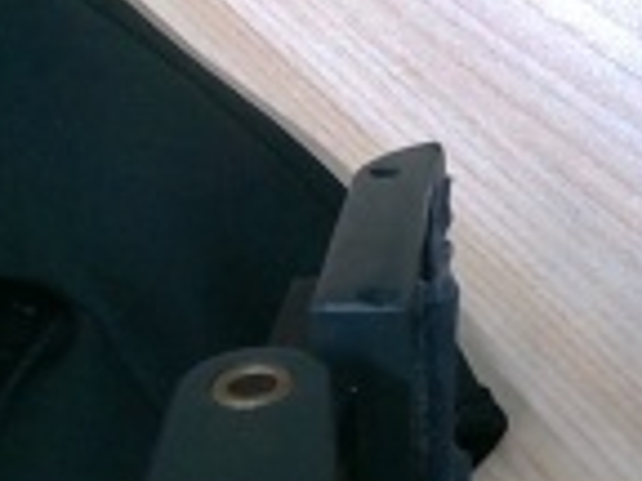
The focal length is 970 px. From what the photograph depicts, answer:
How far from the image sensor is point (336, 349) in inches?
2.93

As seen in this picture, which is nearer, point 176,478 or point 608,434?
point 176,478

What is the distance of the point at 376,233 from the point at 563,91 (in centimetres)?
8.5

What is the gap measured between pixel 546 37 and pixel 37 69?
0.272 ft

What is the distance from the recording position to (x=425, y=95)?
0.536 feet

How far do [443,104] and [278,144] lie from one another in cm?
2.8

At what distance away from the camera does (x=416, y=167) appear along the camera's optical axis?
98 millimetres

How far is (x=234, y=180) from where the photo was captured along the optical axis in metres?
0.15

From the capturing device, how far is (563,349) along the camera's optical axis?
0.15 meters

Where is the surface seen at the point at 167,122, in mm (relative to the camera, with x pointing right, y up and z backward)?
(-23, 19, -157)

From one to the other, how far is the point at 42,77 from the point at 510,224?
78mm

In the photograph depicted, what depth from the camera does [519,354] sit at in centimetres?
15.1

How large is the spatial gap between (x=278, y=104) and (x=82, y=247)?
4.1cm

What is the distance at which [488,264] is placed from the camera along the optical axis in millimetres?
155

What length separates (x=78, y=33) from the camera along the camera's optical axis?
164 millimetres

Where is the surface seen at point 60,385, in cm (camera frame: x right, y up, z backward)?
(-3.6, -2.0, -14.7)

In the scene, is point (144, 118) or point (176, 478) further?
point (144, 118)

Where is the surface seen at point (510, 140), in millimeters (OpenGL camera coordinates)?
(32, 17, -158)

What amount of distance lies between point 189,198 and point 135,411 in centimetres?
3.5

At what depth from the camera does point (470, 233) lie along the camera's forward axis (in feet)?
0.51
